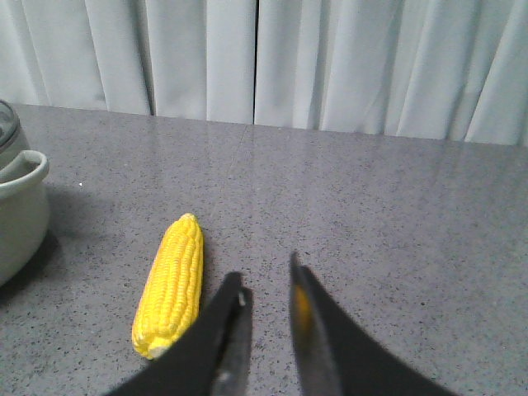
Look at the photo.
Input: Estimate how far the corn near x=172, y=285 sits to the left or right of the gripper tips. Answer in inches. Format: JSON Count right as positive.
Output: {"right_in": -3.2}
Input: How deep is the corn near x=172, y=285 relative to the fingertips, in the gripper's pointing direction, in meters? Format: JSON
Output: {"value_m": 0.195}
